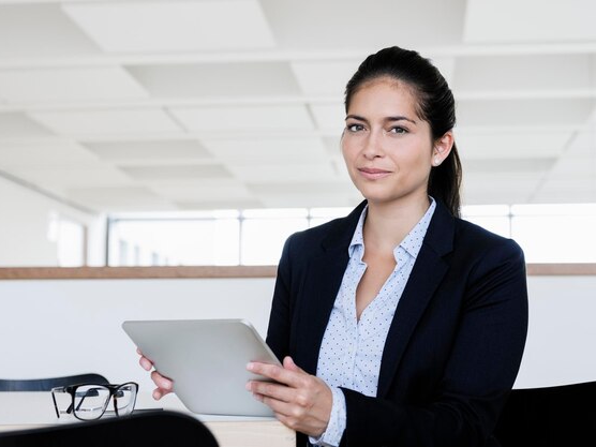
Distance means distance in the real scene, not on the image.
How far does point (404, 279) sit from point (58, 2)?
11.7 feet

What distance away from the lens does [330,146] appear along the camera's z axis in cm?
823

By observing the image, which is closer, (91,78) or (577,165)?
(91,78)

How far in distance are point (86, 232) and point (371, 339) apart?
11323 mm

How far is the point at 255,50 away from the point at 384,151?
379cm

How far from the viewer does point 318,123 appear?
7209mm

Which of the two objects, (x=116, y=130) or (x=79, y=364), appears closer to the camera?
(x=79, y=364)

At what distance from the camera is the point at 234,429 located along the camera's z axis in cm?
113

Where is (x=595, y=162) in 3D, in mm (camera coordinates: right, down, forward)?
(3068, -630, 8688)

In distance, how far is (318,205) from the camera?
1148 centimetres

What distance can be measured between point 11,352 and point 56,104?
4.12m

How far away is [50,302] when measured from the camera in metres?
2.68

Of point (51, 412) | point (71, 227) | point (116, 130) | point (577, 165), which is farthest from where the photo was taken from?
point (71, 227)

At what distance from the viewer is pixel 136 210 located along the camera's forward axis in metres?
12.1

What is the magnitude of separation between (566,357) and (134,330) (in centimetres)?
160

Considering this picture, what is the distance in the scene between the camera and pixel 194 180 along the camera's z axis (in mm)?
9833

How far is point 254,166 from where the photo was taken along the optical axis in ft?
29.3

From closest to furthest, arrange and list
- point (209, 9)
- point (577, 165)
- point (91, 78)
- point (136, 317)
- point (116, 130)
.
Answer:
point (136, 317) → point (209, 9) → point (91, 78) → point (116, 130) → point (577, 165)

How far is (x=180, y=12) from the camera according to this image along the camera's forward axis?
15.2 ft

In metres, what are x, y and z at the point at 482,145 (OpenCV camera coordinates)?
(1.76, -0.75, 8.05)

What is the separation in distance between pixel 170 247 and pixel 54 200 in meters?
2.45

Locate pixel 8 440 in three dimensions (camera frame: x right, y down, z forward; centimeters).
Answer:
(-23, 17, 68)

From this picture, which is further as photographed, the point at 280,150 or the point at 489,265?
the point at 280,150
